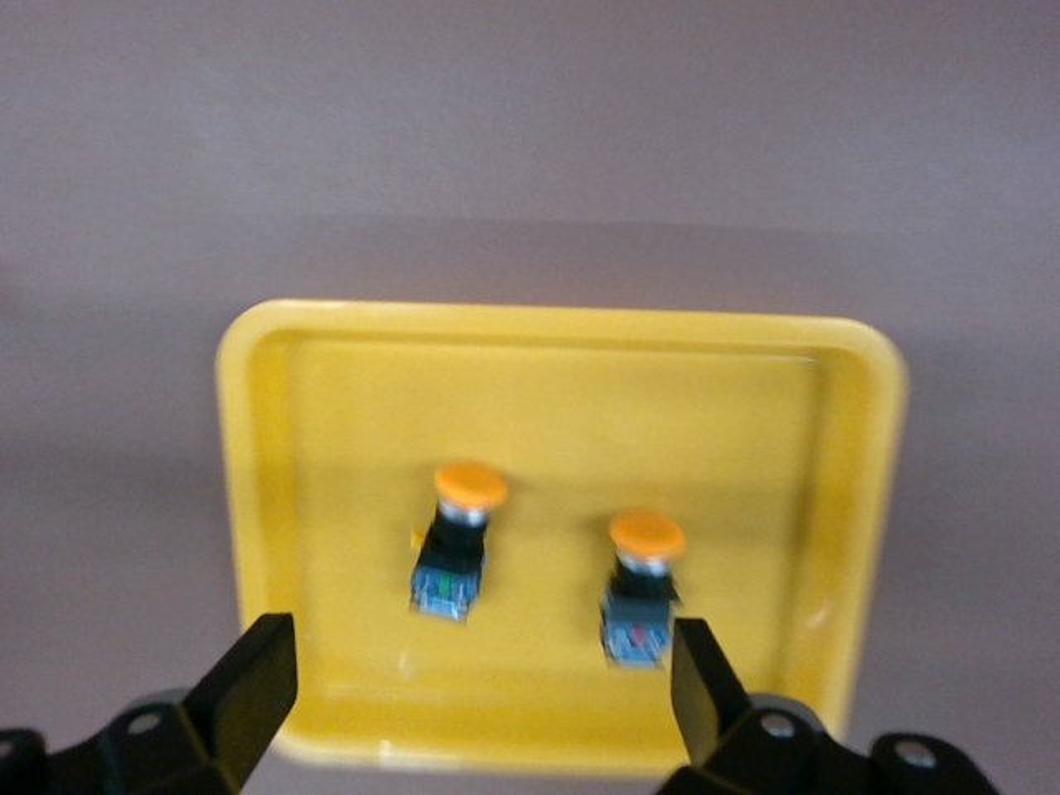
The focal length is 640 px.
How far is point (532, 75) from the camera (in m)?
0.301
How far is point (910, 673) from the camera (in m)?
0.375
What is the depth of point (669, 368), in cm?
33.4
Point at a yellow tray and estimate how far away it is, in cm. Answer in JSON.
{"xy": [563, 338], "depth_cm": 32.9}
